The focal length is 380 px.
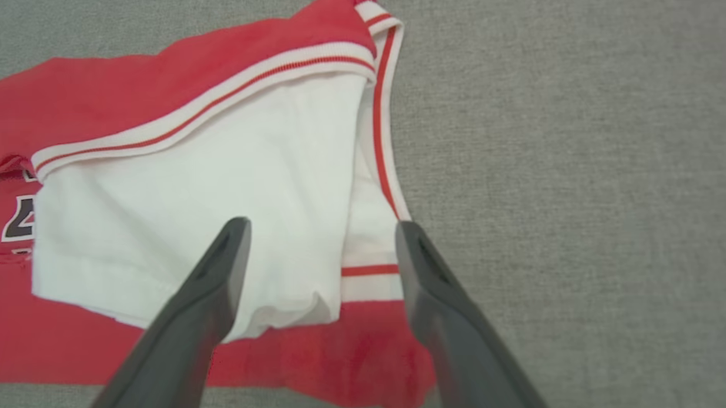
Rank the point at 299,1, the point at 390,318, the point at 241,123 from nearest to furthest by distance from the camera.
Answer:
the point at 390,318 < the point at 241,123 < the point at 299,1

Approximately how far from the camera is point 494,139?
162mm

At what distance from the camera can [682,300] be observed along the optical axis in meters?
0.14

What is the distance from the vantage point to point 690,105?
162mm

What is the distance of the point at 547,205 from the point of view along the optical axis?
153 millimetres

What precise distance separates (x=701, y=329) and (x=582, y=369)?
0.04 m

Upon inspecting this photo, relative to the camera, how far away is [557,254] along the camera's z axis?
0.15 metres

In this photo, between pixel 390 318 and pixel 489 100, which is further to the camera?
pixel 489 100

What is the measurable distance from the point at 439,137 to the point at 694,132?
10.0cm

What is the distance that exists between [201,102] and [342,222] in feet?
0.27

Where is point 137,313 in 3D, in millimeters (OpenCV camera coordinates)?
(-84, 41, 131)

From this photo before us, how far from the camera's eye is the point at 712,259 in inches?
5.68

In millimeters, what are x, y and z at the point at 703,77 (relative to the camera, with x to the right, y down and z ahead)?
(142, -53, 165)

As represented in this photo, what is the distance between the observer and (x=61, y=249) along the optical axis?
0.436ft

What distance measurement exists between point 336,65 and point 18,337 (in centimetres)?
18.6

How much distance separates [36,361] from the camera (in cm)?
14.8

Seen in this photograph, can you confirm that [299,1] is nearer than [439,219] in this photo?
No

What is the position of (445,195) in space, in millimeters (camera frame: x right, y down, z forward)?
(33, -4, 157)

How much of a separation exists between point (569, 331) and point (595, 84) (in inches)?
4.04

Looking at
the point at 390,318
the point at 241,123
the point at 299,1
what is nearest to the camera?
the point at 390,318

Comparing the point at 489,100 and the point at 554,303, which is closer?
the point at 554,303

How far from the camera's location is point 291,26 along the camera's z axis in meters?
0.16

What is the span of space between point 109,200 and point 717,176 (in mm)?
242
